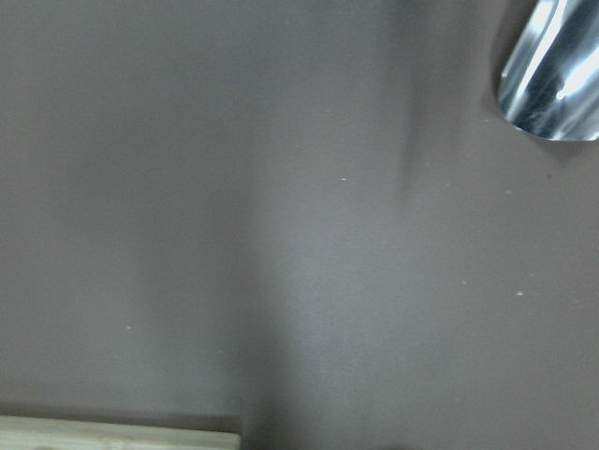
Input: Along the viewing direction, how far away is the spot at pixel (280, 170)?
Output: roughly 0.278 m
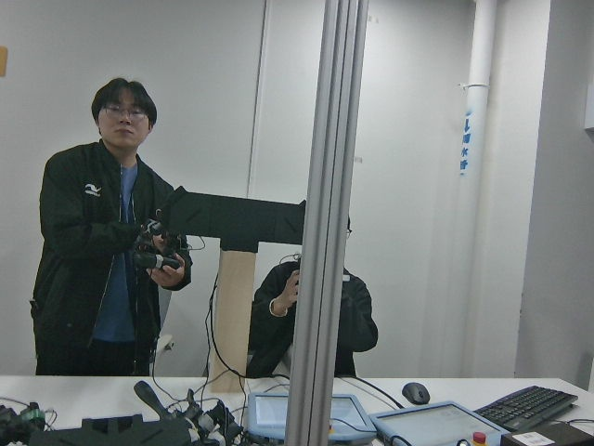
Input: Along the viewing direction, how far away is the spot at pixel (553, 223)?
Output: roughly 2.266 m
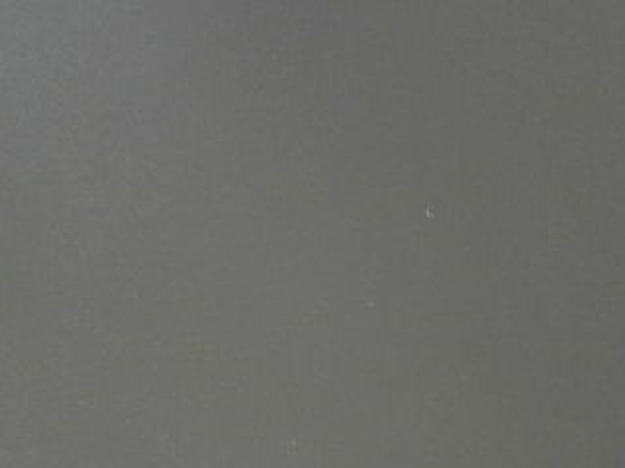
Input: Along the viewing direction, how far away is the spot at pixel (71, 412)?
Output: roughly 0.360 m
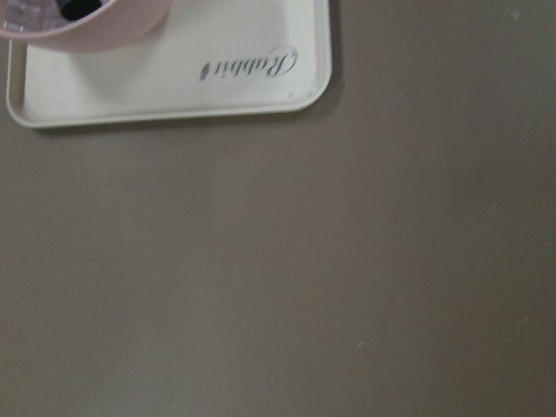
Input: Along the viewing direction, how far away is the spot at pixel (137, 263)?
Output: roughly 0.357 m
